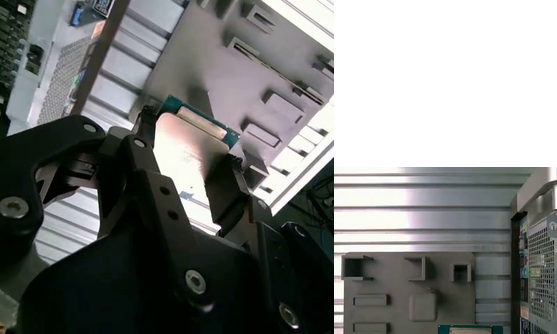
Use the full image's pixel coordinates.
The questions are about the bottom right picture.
Operator: depth from camera for the surface at <405, 206>
Robot: It's 0.404 m away.
Operator: How far is the surface at <513, 229> from me, looking through this camera?
Robot: It's about 0.376 m away.
Operator: please estimate depth for the surface at <370, 206>
Robot: Roughly 0.405 m from the viewpoint.
Operator: What depth would a depth sensor at the camera report for the surface at <553, 179>?
Robot: It's about 0.229 m away.
Operator: What's the depth of the surface at <344, 295> in this frame?
Robot: It's roughly 0.381 m from the lens.
Operator: Say how far the surface at <553, 179> is from the surface at <549, 242>.
Robot: ~0.068 m
Operator: Which has more distance from the camera: the surface at <549, 242> or the surface at <396, 260>?
Robot: The surface at <396, 260> sits farther back.
